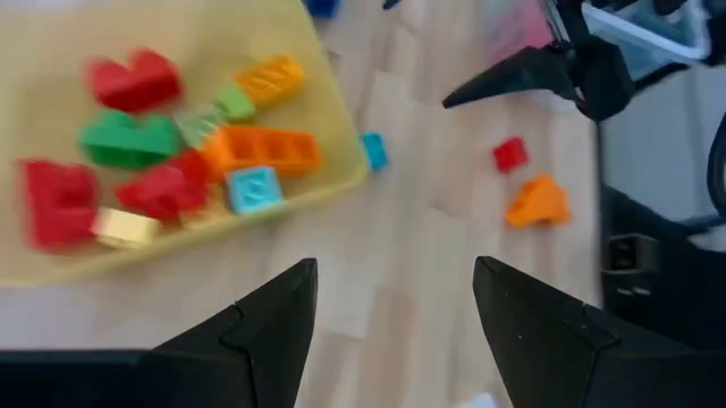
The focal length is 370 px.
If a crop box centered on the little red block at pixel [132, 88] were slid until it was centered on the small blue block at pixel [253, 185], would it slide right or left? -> right
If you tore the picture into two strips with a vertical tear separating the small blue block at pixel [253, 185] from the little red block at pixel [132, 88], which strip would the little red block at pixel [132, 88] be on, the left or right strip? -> left
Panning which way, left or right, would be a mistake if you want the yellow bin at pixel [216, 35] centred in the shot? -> right
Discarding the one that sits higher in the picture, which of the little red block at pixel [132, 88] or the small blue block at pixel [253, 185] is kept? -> the small blue block
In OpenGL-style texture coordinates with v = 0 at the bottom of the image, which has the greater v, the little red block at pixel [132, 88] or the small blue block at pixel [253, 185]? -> the little red block
